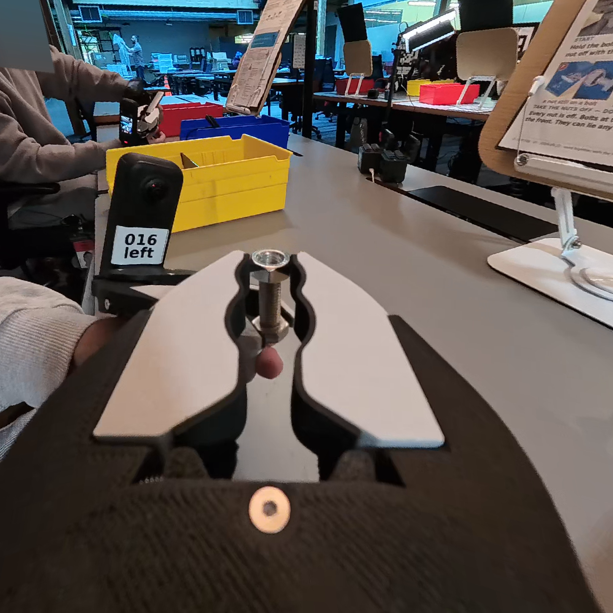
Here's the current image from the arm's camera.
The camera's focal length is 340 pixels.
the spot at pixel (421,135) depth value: 2.1 m
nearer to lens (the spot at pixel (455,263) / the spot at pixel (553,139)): The spot at pixel (553,139)
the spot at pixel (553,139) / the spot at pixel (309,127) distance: 1.5 m
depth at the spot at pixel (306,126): 1.7 m
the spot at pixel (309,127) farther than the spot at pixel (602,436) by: 1.4 m
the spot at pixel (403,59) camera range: 2.7 m
